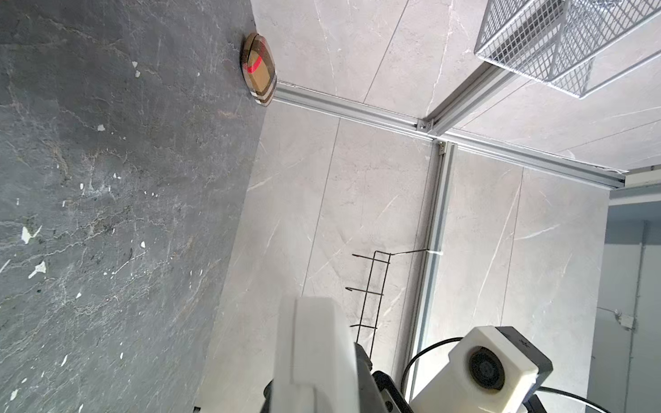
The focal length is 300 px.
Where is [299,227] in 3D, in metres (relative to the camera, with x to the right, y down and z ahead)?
(-0.078, 0.049, 0.753)

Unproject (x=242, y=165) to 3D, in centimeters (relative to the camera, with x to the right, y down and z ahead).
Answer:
(-17.6, -7.6, 59.8)

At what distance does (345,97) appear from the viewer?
0.746 metres

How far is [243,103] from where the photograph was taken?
51.8 centimetres

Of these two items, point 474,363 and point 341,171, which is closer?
point 474,363

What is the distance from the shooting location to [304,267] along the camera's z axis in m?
0.744

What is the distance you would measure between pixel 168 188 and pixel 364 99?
546 mm

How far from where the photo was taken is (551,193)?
824 mm

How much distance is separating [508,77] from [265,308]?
65.6cm

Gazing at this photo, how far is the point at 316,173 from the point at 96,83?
592 mm

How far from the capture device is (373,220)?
2.531 ft

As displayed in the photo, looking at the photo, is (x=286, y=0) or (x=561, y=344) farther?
(x=561, y=344)

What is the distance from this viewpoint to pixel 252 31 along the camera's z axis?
1.580 feet

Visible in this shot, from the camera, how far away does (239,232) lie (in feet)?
2.412

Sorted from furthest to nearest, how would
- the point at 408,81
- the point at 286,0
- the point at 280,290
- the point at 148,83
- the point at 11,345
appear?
the point at 280,290 > the point at 408,81 > the point at 286,0 > the point at 148,83 > the point at 11,345

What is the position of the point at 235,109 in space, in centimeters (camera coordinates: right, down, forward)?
(-15.4, -14.6, 48.3)

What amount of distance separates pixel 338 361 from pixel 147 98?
264 millimetres

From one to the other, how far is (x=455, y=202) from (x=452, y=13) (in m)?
0.456

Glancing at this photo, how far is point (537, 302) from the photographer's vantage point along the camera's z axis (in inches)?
31.07

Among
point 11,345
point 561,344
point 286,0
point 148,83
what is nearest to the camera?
point 11,345

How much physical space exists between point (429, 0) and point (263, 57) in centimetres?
24.8

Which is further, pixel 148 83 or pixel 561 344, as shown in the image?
pixel 561 344

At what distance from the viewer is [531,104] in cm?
60.6
